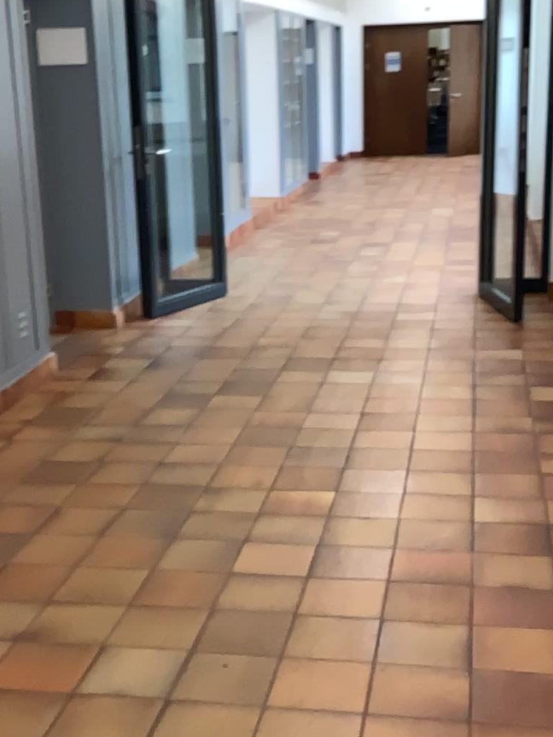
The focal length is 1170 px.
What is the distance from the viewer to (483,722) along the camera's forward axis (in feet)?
9.14

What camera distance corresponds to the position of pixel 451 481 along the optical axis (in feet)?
14.4

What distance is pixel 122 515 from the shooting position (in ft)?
13.6

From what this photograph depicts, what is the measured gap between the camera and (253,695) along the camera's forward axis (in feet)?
9.62

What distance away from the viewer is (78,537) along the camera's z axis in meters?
3.96

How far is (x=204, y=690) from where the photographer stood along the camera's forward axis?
9.72ft

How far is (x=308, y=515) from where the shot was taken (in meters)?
4.10
